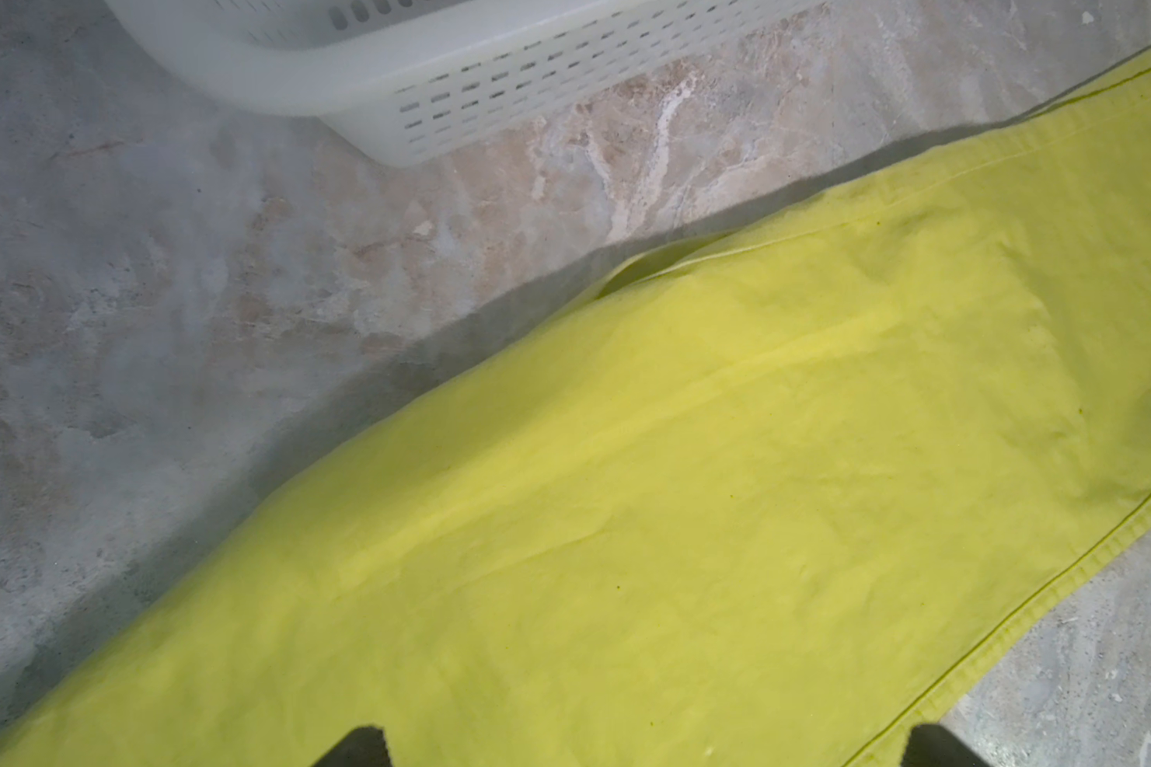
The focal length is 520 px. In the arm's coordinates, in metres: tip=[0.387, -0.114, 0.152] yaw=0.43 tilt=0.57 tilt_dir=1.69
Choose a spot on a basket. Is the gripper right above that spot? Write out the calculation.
Basket: pixel (433, 61)
Going straight down, the gripper lands at: (587, 590)
Gap right in the image ≈ -0.048 m
Gap up in the image ≈ 0.145 m
Image right, in the arm's axes = (cos(yaw), sin(yaw)) = (cos(0.43), sin(0.43)) = (0.909, 0.417)
Image up, in the arm's axes = (-sin(yaw), cos(yaw)) = (-0.417, 0.909)
Move = gap right × image right + gap up × image up = -0.048 × (0.909, 0.417) + 0.145 × (-0.417, 0.909) = (-0.104, 0.112) m
New position = tip + move = (0.387, -0.114) + (-0.104, 0.112) = (0.283, -0.002) m
Length of the move = √((-0.104)² + 0.112²) = 0.153 m
Lined up (within 0.02 m)? 0.153 ≥ 0.02, so no
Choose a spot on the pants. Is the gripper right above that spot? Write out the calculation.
Pants: pixel (716, 499)
Going straight down, the gripper lands at: (587, 590)
Gap right in the image ≈ 0.061 m
Gap up in the image ≈ 0.036 m
Image right, in the arm's axes = (cos(yaw), sin(yaw)) = (cos(0.43), sin(0.43)) = (0.909, 0.417)
Image up, in the arm's axes = (-sin(yaw), cos(yaw)) = (-0.417, 0.909)
Move = gap right × image right + gap up × image up = 0.061 × (0.909, 0.417) + 0.036 × (-0.417, 0.909) = (0.040, 0.058) m
New position = tip + move = (0.387, -0.114) + (0.040, 0.058) = (0.427, -0.056) m
Length of the move = √(0.040² + 0.058²) = 0.070 m
Lined up (within 0.02 m)? 0.070 ≥ 0.02, so no
